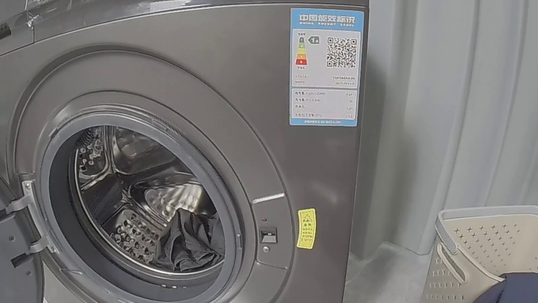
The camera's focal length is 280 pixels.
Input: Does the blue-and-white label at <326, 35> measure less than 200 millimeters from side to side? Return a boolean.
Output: true
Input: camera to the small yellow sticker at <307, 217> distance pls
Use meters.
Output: About 0.32 meters.
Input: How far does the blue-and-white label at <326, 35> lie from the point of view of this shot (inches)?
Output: The depth is 9 inches.
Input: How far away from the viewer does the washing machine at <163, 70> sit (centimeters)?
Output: 25 centimeters.
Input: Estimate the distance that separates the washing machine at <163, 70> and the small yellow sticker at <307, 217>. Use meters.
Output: ~0.22 meters
